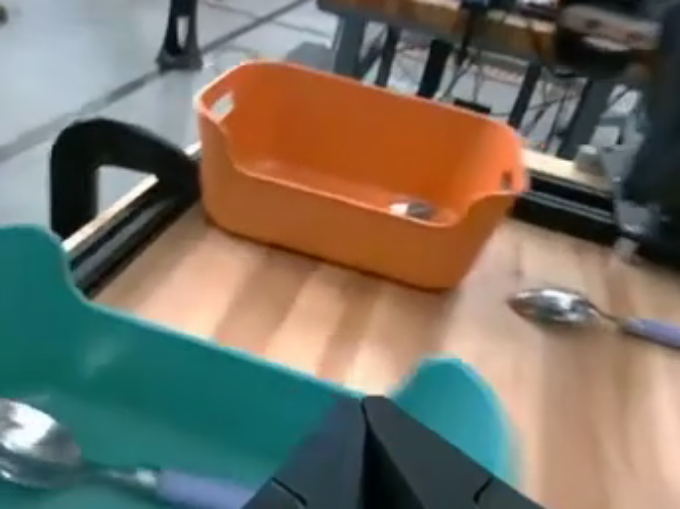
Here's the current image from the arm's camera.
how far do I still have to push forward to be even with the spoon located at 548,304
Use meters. 0.299 meters.
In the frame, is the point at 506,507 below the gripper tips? Yes.
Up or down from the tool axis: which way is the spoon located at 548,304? Down.
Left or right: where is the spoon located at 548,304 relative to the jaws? Right.
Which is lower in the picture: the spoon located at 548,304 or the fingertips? The fingertips.
